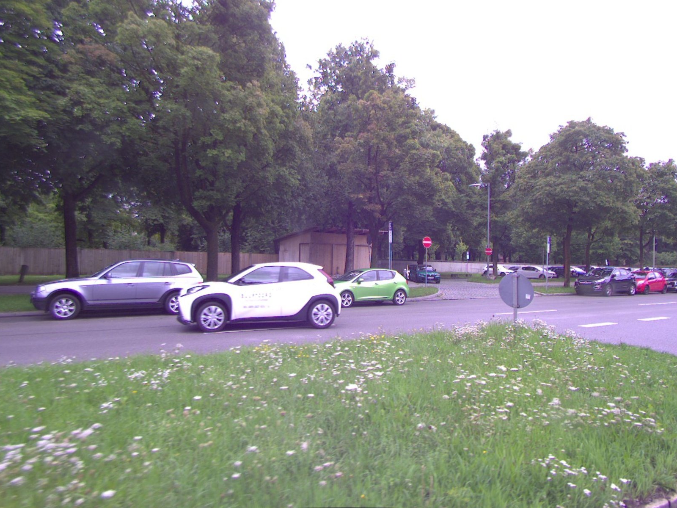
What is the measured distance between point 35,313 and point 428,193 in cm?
1489

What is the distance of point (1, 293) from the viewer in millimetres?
14668

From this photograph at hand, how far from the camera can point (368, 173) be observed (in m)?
19.4

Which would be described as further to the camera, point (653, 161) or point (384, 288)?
point (653, 161)

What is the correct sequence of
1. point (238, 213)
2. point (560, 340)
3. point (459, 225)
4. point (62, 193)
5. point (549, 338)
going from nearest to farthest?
point (560, 340) < point (549, 338) < point (62, 193) < point (238, 213) < point (459, 225)

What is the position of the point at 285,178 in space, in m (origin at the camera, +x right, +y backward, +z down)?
(-2.11, -16.76, -2.91)

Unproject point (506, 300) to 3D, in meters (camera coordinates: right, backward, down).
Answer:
(2.92, -7.15, 0.77)

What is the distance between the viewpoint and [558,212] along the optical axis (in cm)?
2715

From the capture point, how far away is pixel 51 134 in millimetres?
15875

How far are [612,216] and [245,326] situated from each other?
94.2 ft

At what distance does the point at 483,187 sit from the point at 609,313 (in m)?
29.0

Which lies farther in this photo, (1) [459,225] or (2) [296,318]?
(1) [459,225]

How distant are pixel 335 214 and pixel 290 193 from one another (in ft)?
24.8

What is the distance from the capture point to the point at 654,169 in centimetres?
3136

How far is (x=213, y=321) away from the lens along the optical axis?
10.1 m

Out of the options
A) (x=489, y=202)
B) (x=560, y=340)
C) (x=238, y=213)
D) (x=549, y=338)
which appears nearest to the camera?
(x=560, y=340)

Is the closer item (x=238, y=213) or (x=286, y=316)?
(x=286, y=316)

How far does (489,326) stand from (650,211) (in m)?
30.5

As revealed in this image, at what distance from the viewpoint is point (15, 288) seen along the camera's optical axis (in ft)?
54.4

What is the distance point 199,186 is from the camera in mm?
17685

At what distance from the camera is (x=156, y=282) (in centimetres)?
1235

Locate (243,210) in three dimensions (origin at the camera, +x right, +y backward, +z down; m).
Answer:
(-5.52, -24.36, -2.41)

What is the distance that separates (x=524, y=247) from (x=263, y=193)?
62.7 metres
